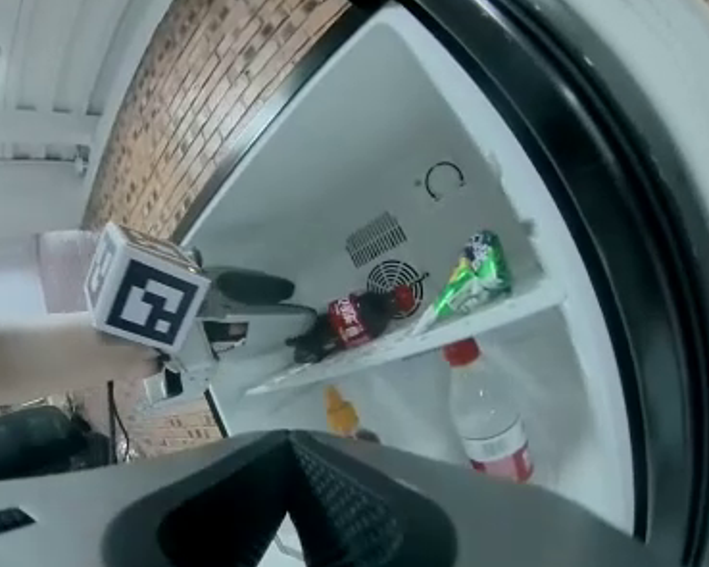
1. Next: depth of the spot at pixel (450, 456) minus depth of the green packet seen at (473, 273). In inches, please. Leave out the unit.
6.7
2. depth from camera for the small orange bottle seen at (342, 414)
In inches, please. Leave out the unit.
11.6
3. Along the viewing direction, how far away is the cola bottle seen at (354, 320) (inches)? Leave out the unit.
12.5
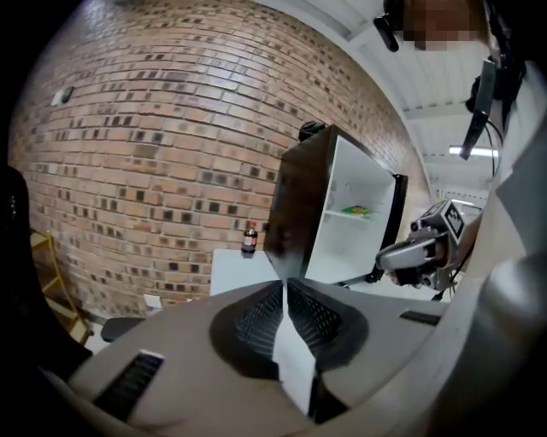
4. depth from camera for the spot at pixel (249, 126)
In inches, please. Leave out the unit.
18.8
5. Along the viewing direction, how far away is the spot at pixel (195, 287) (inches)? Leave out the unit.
20.0
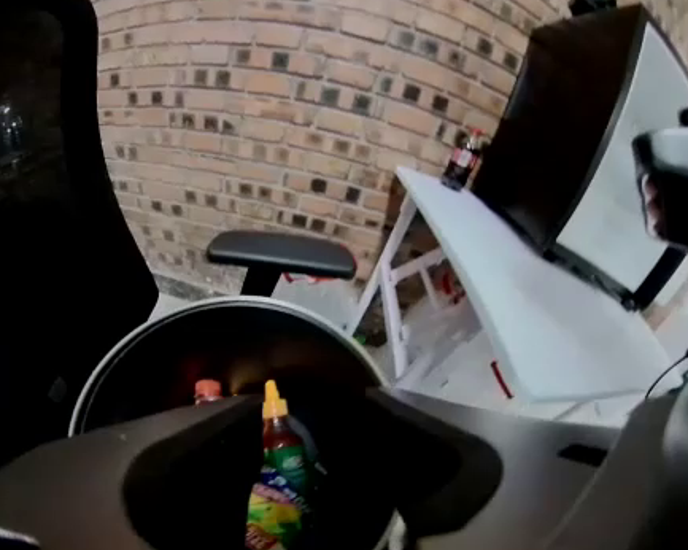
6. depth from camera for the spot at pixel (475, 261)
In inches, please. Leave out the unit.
11.3
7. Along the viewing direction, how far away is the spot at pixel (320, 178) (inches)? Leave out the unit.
24.6
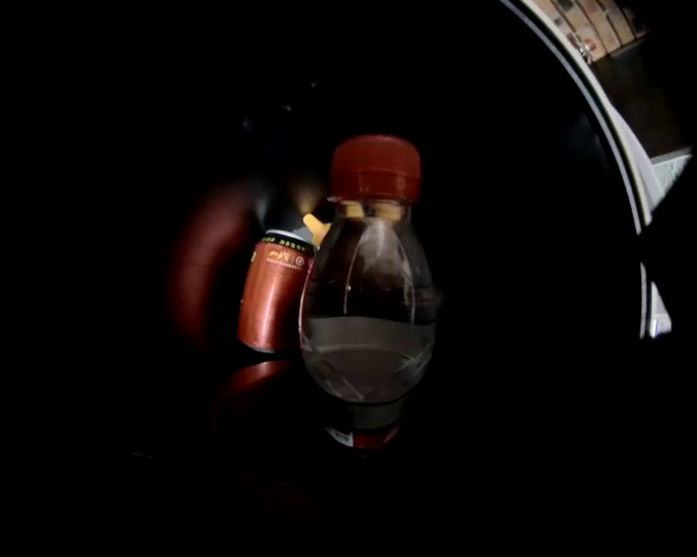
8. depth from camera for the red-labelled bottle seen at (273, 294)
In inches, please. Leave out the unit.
5.4
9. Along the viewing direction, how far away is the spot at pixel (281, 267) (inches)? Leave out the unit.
5.5
